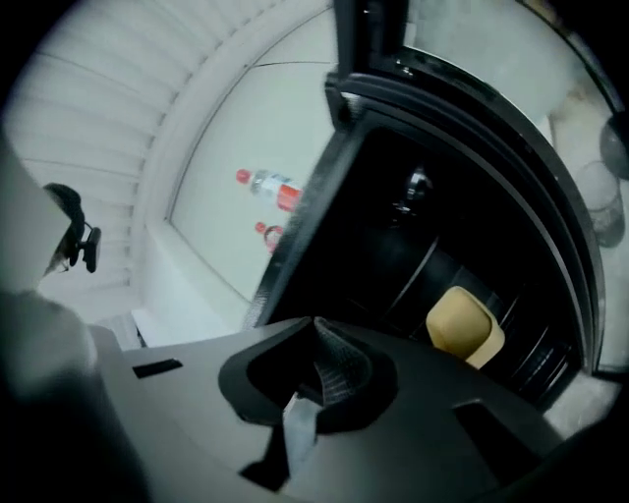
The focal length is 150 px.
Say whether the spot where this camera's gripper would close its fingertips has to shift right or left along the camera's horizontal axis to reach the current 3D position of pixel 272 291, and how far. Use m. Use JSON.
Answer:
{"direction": "left", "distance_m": 0.039}

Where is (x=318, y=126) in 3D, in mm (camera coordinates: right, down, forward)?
(22, -674, 679)

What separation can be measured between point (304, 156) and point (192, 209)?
1009 millimetres

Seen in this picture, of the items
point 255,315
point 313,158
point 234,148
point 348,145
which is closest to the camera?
point 348,145

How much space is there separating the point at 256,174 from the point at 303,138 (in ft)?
2.115

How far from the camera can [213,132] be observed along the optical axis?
88.9 centimetres

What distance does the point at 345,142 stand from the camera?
0.386ft

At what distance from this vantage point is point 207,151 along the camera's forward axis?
3.002 ft

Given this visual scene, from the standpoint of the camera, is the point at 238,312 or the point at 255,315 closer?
the point at 255,315

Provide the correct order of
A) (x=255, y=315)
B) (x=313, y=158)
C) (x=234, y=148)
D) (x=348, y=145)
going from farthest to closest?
(x=234, y=148) → (x=313, y=158) → (x=255, y=315) → (x=348, y=145)

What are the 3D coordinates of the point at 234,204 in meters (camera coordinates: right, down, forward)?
(-0.517, -0.281, 0.863)

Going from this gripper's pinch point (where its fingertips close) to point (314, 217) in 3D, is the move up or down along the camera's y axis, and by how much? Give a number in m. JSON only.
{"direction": "up", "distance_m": 0.081}

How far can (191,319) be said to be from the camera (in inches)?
30.52

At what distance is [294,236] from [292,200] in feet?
0.381

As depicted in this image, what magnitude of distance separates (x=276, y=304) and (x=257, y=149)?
984 millimetres

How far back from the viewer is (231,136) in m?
0.842

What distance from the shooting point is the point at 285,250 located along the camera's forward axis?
0.475 ft

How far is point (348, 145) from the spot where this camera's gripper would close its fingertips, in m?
0.151

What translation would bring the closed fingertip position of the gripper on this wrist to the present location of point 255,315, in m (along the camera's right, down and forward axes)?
(-0.068, 0.031, 0.061)

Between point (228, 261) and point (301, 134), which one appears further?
point (228, 261)

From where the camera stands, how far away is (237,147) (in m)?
0.832

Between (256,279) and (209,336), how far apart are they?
479 millimetres

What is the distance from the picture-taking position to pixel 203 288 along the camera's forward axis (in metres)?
0.792

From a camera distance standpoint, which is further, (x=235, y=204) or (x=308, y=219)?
(x=235, y=204)

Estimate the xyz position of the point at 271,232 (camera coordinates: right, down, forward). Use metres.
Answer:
(-0.097, -0.037, 0.324)

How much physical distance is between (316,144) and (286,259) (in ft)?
2.577

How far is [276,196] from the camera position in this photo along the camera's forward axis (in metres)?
0.242
